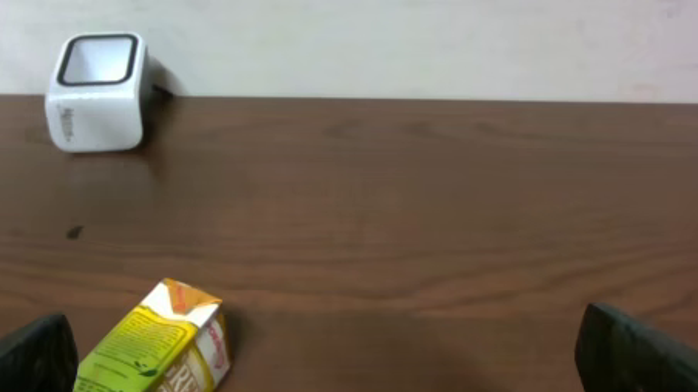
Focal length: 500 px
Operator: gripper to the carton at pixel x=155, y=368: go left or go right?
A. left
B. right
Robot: A
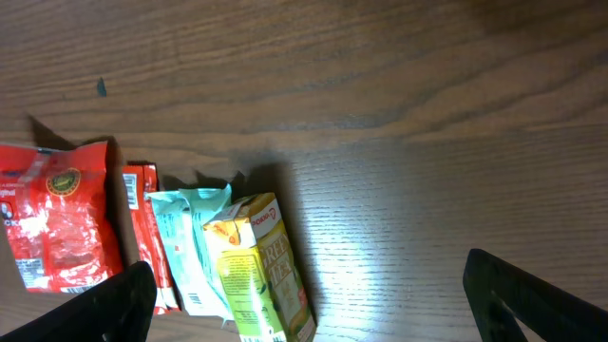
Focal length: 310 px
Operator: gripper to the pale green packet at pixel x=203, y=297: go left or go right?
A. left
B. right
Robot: A
